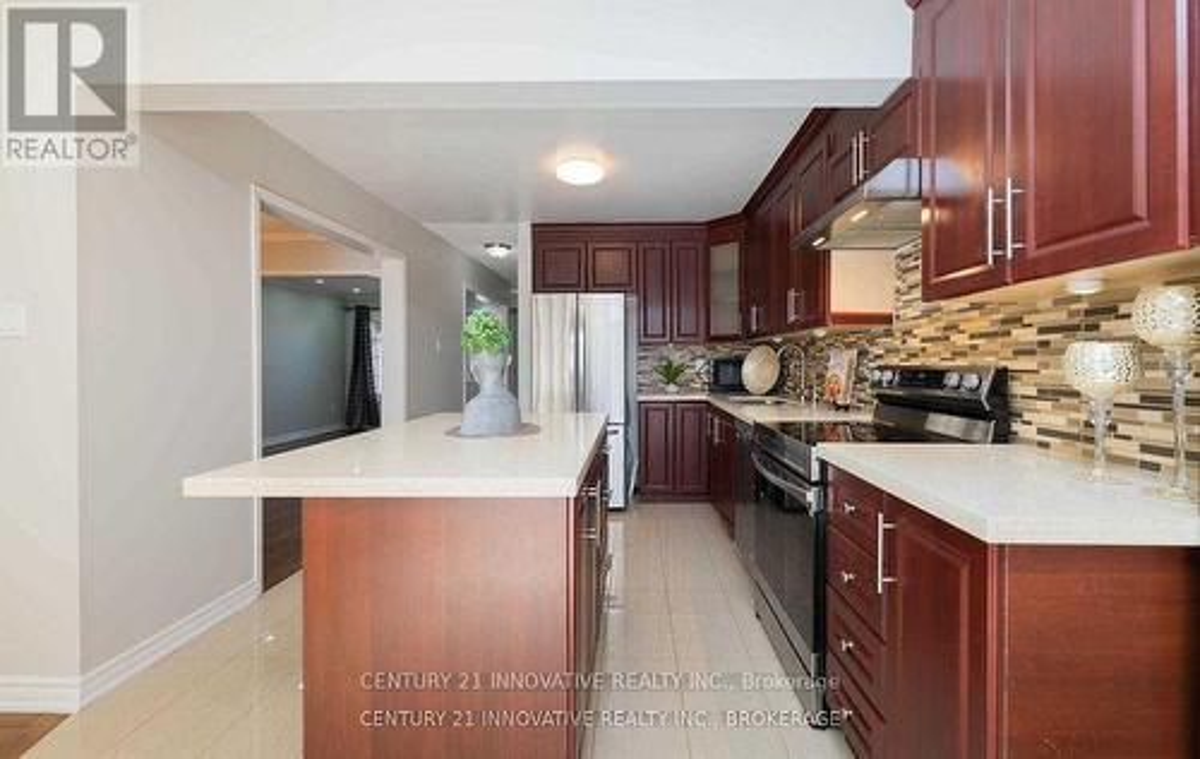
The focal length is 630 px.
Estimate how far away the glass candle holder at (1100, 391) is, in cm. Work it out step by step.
Edge pixels: (1101, 340), (1101, 479)
Real size ≈ 28.3 cm
Size in the image = 479 - 340 = 139 px
Depth = focal length × real size / size in the image = 630 × 28.3 / 139 = 128.3 cm
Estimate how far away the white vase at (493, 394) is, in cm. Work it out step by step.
Edge pixels: (489, 353), (489, 437)
Real size ≈ 27.8 cm
Size in the image = 437 - 353 = 84 px
Depth = focal length × real size / size in the image = 630 × 27.8 / 84 = 208.5 cm
